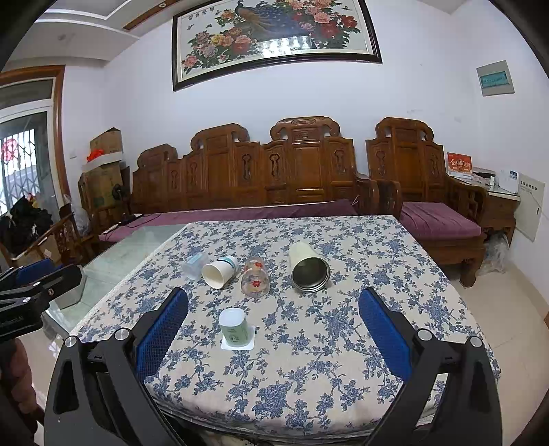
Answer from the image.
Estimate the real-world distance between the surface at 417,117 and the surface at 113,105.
3.14 meters
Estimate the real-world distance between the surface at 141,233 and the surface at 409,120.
2.01 meters
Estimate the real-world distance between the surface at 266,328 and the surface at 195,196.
1.57 meters
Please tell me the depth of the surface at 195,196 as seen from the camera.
1.73 meters
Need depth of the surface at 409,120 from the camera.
1.23 meters
